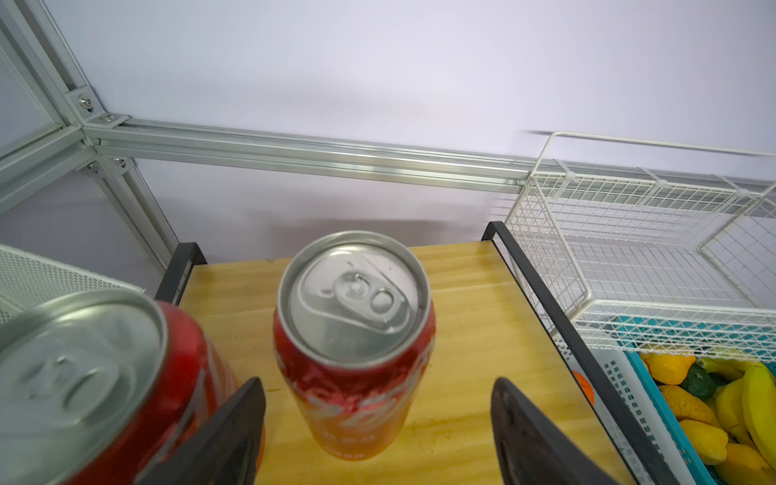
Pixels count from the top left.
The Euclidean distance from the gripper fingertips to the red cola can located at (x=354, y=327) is 2.5 cm.
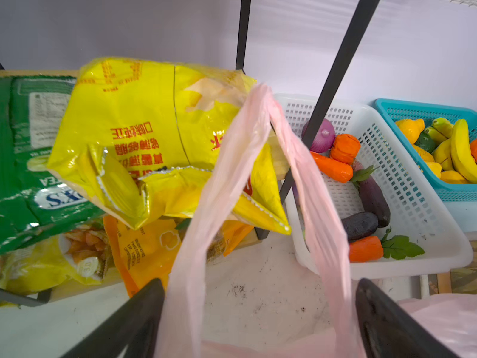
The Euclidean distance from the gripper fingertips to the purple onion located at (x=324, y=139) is 38.6 cm.
